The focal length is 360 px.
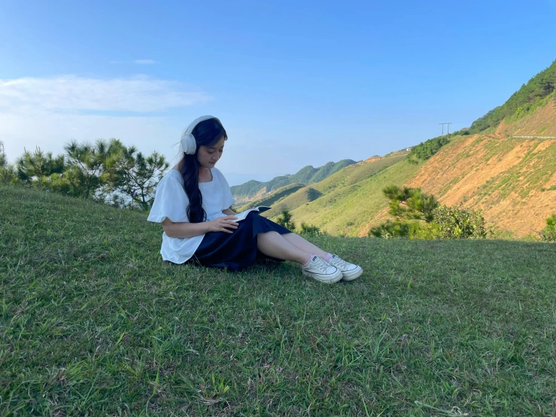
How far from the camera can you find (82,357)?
1.47 metres

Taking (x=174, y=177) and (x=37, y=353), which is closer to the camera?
(x=37, y=353)

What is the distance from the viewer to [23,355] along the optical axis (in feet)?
4.65

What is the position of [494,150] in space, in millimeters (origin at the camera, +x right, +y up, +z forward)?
(20903, 5552, 35000)

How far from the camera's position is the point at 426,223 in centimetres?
1259

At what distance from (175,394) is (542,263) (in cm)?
412

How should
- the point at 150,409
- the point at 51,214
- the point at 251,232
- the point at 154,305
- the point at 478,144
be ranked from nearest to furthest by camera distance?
the point at 150,409
the point at 154,305
the point at 251,232
the point at 51,214
the point at 478,144

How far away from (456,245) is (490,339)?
3940mm

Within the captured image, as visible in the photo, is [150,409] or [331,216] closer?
[150,409]

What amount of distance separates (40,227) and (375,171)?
67.6 metres

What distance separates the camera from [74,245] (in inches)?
108

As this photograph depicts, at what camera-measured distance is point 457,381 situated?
145 centimetres

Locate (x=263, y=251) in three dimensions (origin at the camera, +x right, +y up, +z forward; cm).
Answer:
(-10, -29, 246)

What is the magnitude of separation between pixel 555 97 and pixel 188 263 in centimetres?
4119

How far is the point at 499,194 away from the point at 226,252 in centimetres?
2868

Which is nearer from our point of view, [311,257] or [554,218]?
[311,257]

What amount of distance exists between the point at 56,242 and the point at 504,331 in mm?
3003

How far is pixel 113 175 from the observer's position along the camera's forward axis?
386 inches

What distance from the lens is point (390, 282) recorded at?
8.72ft

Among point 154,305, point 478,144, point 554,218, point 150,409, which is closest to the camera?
point 150,409

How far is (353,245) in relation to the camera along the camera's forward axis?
4.54 m

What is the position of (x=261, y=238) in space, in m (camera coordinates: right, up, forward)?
(-0.11, -0.20, 2.42)

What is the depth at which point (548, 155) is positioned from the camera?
25156 millimetres
